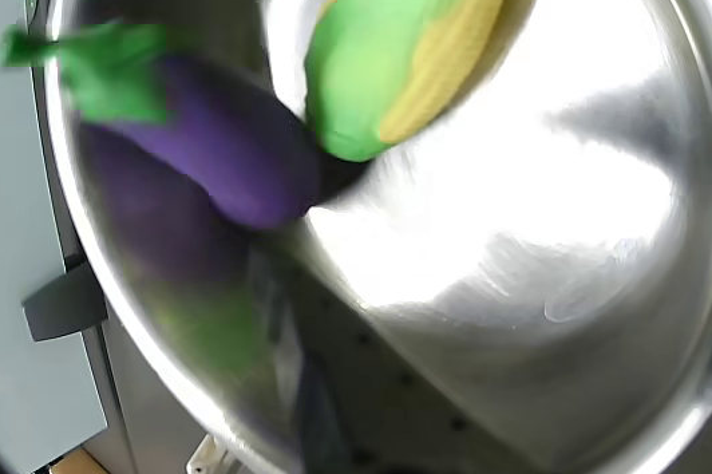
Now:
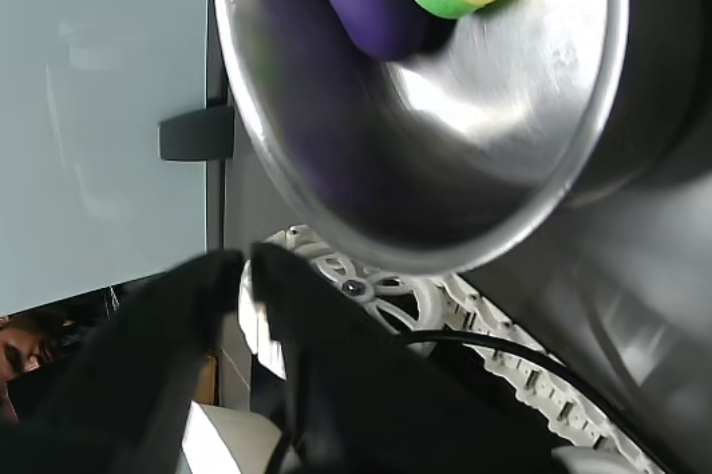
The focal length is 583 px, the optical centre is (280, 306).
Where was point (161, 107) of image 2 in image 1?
[19, 283]
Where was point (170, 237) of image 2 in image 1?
[65, 413]
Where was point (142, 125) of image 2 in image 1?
[4, 307]
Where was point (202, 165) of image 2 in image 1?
[78, 336]
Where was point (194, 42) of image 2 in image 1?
[37, 200]
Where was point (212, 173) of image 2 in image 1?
[89, 338]
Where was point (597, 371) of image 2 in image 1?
out of view
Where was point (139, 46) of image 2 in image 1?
out of view
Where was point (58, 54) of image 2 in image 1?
out of view
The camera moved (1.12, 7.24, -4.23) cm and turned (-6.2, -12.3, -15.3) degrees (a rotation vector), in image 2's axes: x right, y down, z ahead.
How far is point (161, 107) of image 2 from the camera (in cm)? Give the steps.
Match in image 1: (19, 283)
Lens distortion: too large to triangulate
Estimated depth ≈ 48.9 cm
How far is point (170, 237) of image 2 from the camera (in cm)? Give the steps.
Match in image 1: (65, 413)
Lens distortion: too large to triangulate
Estimated depth ≈ 58.1 cm
